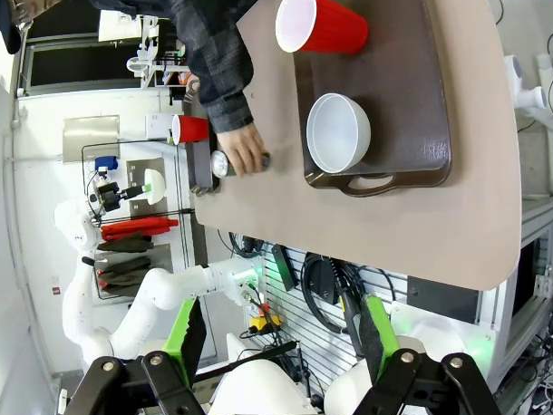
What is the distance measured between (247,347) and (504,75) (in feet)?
4.029

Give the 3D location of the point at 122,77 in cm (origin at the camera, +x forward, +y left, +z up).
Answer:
(400.1, 213.2, 182.2)

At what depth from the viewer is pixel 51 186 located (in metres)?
3.651

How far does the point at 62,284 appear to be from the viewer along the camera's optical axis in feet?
12.243

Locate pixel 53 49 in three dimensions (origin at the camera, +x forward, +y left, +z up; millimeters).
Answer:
(3532, 3149, 2271)

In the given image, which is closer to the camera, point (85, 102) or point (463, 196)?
point (463, 196)

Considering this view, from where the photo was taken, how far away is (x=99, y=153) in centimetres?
392.1

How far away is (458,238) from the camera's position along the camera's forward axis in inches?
13.88

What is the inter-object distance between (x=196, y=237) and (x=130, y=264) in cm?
101.7

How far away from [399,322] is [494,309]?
0.218 metres

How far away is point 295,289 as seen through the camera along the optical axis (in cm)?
97.5

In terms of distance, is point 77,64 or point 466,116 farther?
point 77,64

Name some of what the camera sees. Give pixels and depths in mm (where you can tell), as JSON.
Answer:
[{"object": "white bowl", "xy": [338, 132], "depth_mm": 491}, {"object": "black can", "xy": [223, 163]}, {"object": "red cup", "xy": [320, 23], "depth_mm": 362}]

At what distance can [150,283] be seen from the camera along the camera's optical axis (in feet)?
3.360

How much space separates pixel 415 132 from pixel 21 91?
4.925 metres

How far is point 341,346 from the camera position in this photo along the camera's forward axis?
80.5cm

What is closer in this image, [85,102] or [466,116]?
[466,116]

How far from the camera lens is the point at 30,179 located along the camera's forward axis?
11.525ft
